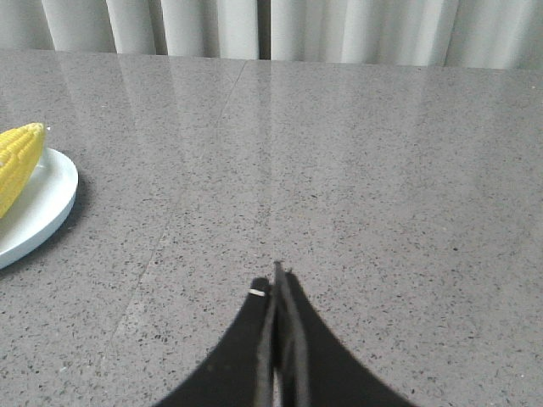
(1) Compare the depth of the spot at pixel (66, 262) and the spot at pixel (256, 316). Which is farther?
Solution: It would be the spot at pixel (66, 262).
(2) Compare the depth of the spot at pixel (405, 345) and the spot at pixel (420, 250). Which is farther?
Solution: It would be the spot at pixel (420, 250).
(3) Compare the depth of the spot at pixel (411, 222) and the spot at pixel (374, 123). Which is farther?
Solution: It would be the spot at pixel (374, 123).
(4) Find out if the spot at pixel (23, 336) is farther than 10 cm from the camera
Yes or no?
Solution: yes
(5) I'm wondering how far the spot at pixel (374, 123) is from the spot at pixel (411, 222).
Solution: Looks like 18.2 cm.
